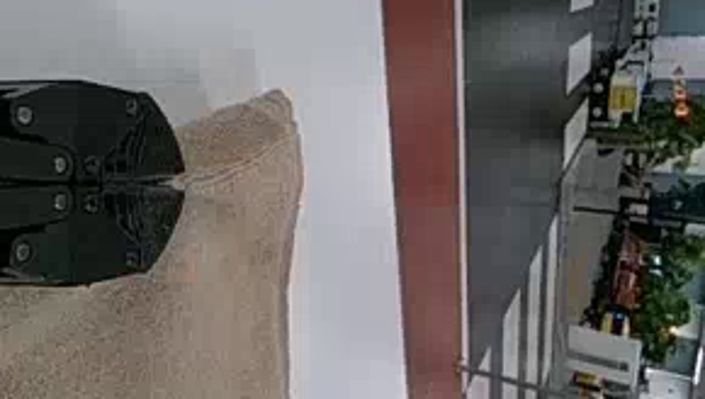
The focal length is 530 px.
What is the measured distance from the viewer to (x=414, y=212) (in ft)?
8.852

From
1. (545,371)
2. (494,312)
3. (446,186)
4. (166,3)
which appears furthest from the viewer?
(545,371)

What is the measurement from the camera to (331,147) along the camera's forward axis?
0.385 m

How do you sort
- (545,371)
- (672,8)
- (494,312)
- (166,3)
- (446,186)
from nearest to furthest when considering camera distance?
1. (166,3)
2. (446,186)
3. (494,312)
4. (545,371)
5. (672,8)

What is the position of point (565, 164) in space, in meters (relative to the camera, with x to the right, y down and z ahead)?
(2.624, -0.437, 6.435)

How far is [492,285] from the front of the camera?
409.6cm

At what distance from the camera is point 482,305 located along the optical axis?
155.01 inches

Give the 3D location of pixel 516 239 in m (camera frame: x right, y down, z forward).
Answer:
(1.443, 0.351, 4.622)

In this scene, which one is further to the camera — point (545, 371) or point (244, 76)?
point (545, 371)

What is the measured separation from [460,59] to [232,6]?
9.499 ft

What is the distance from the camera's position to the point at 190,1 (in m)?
0.259

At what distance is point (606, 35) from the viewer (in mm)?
8752

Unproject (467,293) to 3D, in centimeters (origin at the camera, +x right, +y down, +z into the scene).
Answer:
(78.8, 63.7, 360.4)

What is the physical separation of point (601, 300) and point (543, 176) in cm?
559.1

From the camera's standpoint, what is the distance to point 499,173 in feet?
12.992

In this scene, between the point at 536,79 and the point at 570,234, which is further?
the point at 570,234

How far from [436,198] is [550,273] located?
3.740 meters

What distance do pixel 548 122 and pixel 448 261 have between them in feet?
9.153

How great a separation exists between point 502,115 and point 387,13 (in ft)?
6.279

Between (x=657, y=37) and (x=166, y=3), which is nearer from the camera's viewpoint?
(x=166, y=3)

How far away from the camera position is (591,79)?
25.559 ft

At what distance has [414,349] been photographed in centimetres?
291.4

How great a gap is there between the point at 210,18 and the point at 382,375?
14.53 inches
